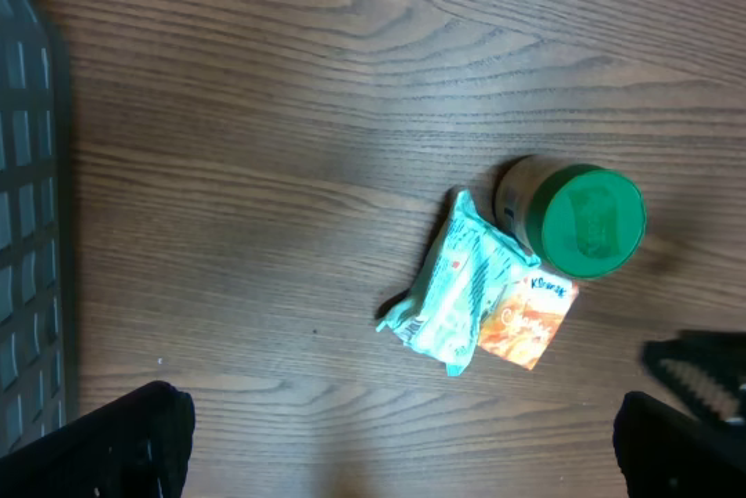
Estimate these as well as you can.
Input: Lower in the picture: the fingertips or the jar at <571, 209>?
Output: The fingertips.
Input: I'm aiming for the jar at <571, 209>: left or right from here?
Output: Right.
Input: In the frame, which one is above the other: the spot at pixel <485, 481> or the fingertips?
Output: The fingertips.
